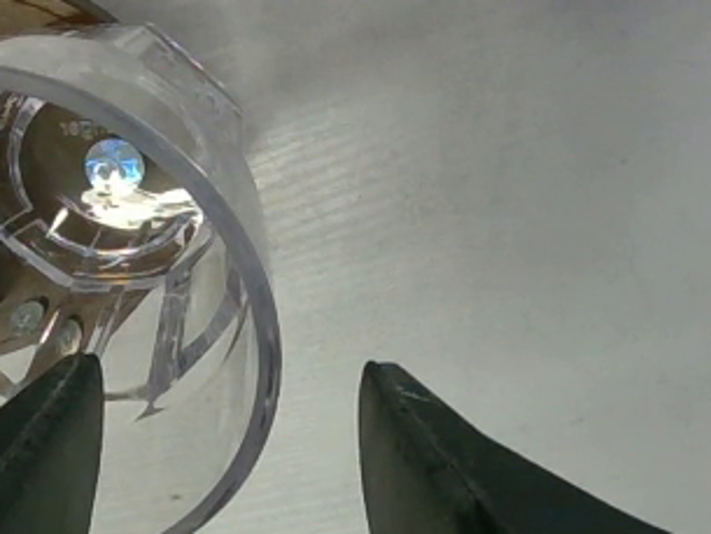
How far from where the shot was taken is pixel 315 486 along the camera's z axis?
0.28 meters

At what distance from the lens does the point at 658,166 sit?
0.24 metres

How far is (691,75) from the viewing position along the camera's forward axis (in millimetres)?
228

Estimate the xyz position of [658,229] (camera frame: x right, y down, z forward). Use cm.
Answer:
(7.7, -1.0, 24.5)

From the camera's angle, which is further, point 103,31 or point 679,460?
point 679,460

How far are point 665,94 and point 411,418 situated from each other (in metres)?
0.15

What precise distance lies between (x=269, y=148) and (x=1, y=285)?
0.08 metres

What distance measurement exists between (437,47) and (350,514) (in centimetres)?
14.3

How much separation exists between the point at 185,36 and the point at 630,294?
5.29 inches

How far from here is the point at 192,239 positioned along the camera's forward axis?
0.21m

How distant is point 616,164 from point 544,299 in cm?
4.0

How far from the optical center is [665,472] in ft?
0.91

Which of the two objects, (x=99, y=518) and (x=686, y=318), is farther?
(x=686, y=318)

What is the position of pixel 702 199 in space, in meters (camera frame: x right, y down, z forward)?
(0.086, -0.017, 0.242)

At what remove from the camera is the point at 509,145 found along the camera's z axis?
23.5 centimetres

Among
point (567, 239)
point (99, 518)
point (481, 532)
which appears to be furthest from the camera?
point (567, 239)

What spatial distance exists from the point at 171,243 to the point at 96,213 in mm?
19

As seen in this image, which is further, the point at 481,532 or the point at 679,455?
the point at 679,455

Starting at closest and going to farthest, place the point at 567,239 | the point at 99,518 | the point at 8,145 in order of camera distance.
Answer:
1. the point at 99,518
2. the point at 8,145
3. the point at 567,239

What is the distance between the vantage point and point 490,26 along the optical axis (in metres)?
0.22

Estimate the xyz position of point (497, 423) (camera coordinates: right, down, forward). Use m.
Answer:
(0.040, 0.045, 0.270)

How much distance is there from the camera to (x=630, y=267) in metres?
0.25

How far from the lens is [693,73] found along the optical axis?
22.8 centimetres
